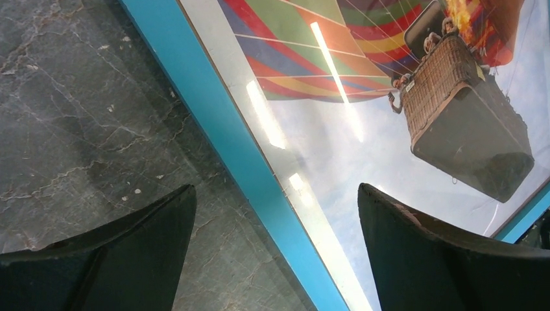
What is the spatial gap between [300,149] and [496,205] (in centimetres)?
23.6

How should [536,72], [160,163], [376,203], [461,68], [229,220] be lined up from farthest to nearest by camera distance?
[536,72] → [461,68] → [229,220] → [160,163] → [376,203]

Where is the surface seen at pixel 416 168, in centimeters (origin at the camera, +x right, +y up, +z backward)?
(10.8, -0.9, -22.0)

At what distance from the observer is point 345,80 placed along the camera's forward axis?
0.178 meters

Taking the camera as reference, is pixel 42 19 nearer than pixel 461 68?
Yes

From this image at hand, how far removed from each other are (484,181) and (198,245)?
262 millimetres

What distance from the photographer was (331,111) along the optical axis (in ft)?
0.583

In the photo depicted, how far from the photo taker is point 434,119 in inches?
8.61

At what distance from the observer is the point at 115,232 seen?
0.084m

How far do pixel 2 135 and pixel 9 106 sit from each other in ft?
0.043

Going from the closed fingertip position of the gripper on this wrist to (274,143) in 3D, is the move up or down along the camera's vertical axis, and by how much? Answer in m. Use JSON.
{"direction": "up", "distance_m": 0.026}

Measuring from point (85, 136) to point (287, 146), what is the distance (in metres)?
0.105

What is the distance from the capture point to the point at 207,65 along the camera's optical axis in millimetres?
137

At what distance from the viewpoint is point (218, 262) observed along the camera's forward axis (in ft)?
0.585

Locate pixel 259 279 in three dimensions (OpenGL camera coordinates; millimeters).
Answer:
(-14, -85, -193)

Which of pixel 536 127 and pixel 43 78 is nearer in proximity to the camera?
pixel 43 78

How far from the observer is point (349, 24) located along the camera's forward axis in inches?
6.76

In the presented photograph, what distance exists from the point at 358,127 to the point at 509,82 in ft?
0.558

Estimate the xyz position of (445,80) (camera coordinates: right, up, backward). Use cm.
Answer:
(12.8, 5.9, -21.5)

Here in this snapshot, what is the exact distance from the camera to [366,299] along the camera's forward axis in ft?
0.746

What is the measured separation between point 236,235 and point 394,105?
0.141m

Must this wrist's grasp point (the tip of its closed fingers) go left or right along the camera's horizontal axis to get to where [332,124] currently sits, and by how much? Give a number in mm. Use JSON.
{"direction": "right", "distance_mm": 36}

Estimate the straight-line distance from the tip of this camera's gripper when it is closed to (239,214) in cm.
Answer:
4.1

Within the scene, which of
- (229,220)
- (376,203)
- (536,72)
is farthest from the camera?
(536,72)

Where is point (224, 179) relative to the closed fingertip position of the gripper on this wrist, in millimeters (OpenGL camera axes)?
(-31, 5, -20)

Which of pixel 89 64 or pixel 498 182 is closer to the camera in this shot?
pixel 89 64

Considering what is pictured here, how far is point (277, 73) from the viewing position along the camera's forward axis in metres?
0.158
